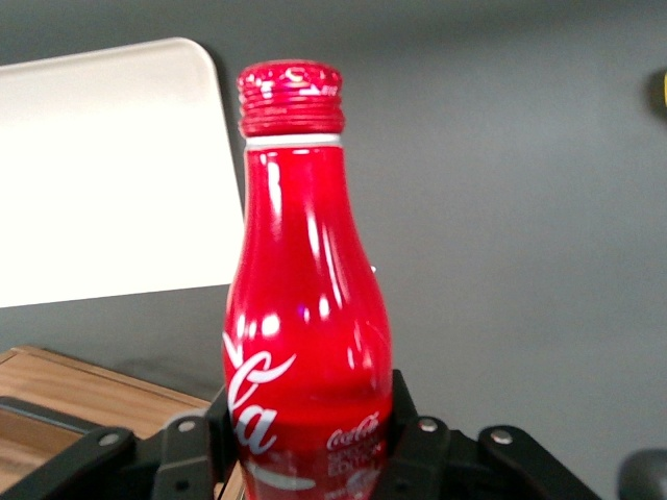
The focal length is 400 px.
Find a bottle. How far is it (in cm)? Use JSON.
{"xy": [306, 341], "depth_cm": 10.1}
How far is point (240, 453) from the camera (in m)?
0.118
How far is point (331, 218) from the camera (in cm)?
10.5
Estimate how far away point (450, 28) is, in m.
0.403
